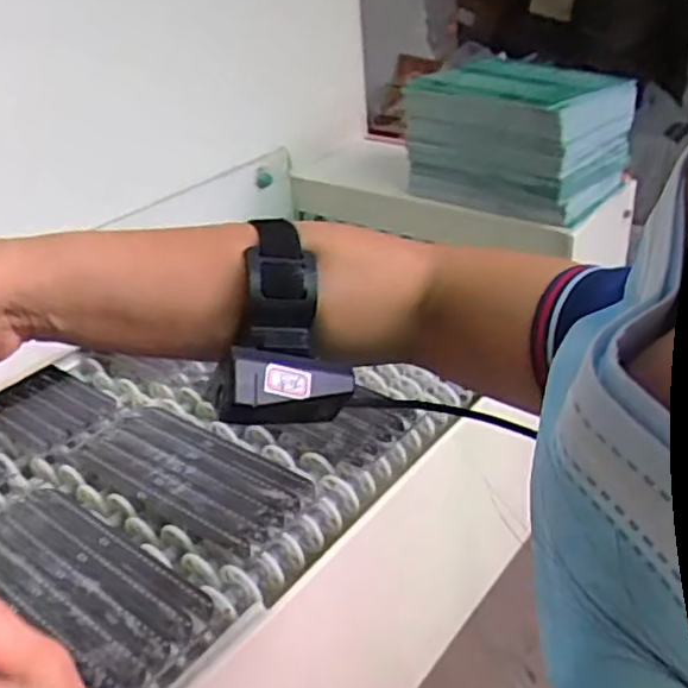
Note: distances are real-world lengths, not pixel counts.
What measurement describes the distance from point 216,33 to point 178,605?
0.81m

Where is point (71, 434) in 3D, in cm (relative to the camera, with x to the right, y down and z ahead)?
(-26.3, 8.7, 71.7)

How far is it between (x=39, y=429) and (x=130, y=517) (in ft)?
0.55

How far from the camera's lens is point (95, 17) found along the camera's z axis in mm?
857

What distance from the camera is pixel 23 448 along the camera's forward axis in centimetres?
72.1

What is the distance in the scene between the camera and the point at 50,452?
0.70 meters

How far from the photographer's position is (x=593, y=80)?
77.9cm

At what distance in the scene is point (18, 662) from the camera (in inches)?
9.84

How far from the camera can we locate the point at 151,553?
579mm

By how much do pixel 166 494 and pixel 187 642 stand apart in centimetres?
15.0

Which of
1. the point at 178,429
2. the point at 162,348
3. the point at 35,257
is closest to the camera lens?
the point at 35,257

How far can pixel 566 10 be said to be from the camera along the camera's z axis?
7.748 feet

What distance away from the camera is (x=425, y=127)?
0.84m

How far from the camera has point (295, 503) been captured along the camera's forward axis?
0.62m

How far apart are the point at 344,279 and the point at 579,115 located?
1.549ft

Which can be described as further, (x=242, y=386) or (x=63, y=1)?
(x=63, y=1)

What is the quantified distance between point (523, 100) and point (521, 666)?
114.1 centimetres

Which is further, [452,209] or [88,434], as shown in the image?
[452,209]

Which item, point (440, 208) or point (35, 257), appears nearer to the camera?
point (35, 257)

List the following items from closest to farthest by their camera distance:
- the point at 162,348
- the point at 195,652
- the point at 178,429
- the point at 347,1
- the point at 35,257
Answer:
the point at 35,257, the point at 162,348, the point at 195,652, the point at 178,429, the point at 347,1

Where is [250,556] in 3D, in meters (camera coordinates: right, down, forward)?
(-0.072, 0.163, 0.571)

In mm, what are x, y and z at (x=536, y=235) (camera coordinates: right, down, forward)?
(209, -117, 807)

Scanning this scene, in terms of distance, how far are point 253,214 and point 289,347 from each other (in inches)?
24.99
